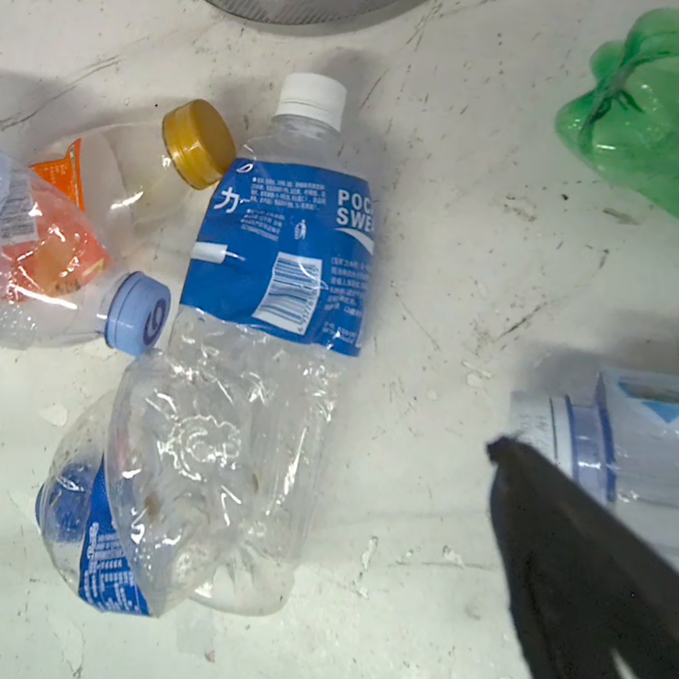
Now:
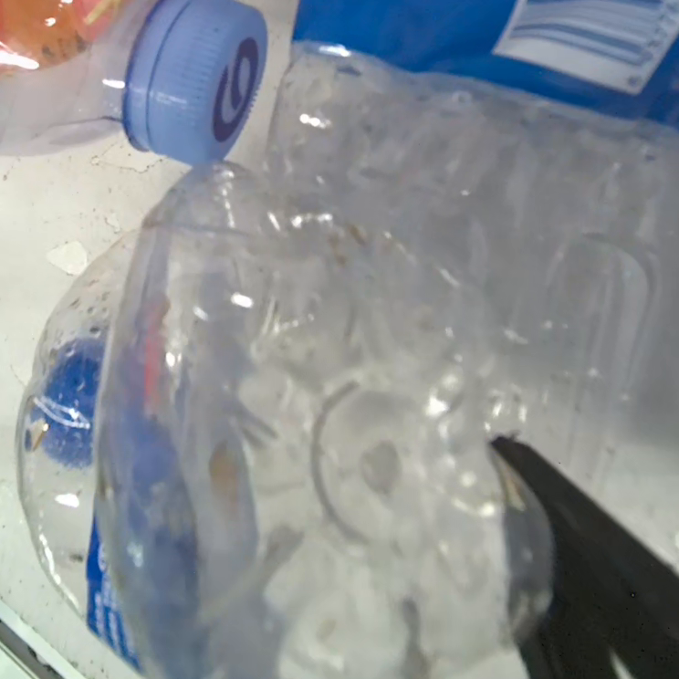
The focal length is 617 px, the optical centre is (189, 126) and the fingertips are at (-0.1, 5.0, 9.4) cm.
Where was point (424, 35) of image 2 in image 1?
[229, 305]
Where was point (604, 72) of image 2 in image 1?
[290, 326]
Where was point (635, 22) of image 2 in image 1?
[298, 307]
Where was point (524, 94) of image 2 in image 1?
[265, 333]
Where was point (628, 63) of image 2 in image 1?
[297, 323]
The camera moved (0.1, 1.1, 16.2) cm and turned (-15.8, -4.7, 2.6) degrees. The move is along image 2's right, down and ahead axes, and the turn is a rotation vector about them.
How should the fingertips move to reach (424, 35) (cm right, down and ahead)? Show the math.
Same point in image 1: (229, 305)
Lens distortion: small
With the camera's turn undone = (229, 305) rotated by (15.8, 4.7, -2.6) degrees = (282, 128)
Shift in x = 282 − 424 = -142 px
Pixels from centre = 282 − 189 = 93 px
Depth = (focal length × move right − pixels from centre × move ahead) / shift = (617 × 0.1 − 93 × 16.2) / (-142) = (61.7 − 1506.6) / (-142) = -1444.9 / (-142) = 10.2 cm
Right of the camera = (x − centre x) × depth / focal length = (424 − 189) × 10.2 / 617 = 3.9 cm
Down from the camera = (y − centre y) × depth / focal length = (35 − 126) × 10.2 / 617 = -1.5 cm
Offset = (right, down, depth) − fingertips = (3.9, -1.5, 10.2) − (-0.1, 5.0, 9.4) = (4.0, -6.5, 0.8) cm
Between the fingers? no
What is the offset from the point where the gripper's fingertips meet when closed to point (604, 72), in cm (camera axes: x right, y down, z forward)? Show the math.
Same point in image 1: (290, 326)
Lens distortion: small
With the camera's turn undone = (290, 326) rotated by (15.8, 4.7, -2.6) degrees = (342, 145)
Shift in x = 342 − 604 = -262 px
Pixels from centre = 342 − 189 = 153 px
Depth = (focal length × move right − pixels from centre × move ahead) / shift = (617 × 0.1 − 153 × 16.2) / (-262) = (61.7 − 2478.6) / (-262) = -2416.9 / (-262) = 9.2 cm
Right of the camera = (x − centre x) × depth / focal length = (604 − 189) × 9.2 / 617 = 6.2 cm
Down from the camera = (y − centre y) × depth / focal length = (72 − 126) × 9.2 / 617 = -0.8 cm
Offset = (right, down, depth) − fingertips = (6.2, -0.8, 9.2) − (-0.1, 5.0, 9.4) = (6.3, -5.8, -0.2) cm
Between the fingers? no
